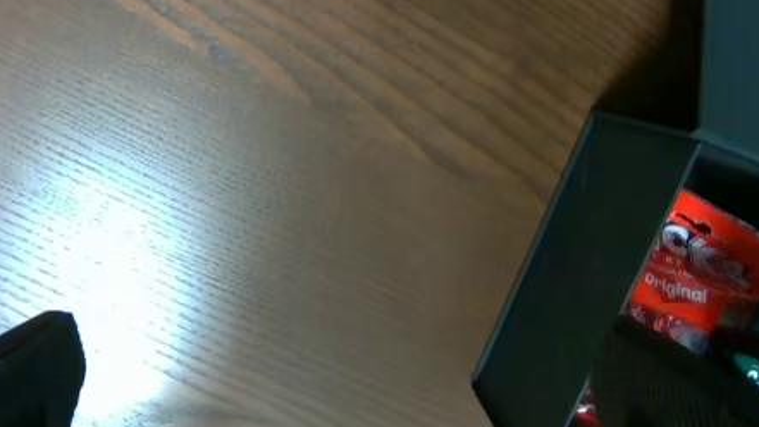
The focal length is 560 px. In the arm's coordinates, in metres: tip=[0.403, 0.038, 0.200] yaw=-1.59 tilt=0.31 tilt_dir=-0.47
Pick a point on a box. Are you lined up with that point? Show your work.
Box: pixel (739, 119)
Where the gripper would land: (276, 139)
Error right in the picture ≈ 0.200 m
Error up in the picture ≈ 0.020 m
Picture right, in the arm's axes = (cos(yaw), sin(yaw)) = (cos(-1.59), sin(-1.59)) = (-0.019, -1.000)
Picture up, in the arm's axes = (-sin(yaw), cos(yaw)) = (1.000, -0.019)
Move = error right * picture right + error up * picture up = 0.200 * (-0.019, -1.000) + 0.020 * (1.000, -0.019) = (0.016, -0.200) m
Goal = tip + move = (0.403, 0.038) + (0.016, -0.200) = (0.419, -0.162) m
Distance to move = sqrt(0.016^2 + (-0.200)^2) = 0.201 m
Lined up (within 0.02 m)? 0.201 >= 0.02, so no
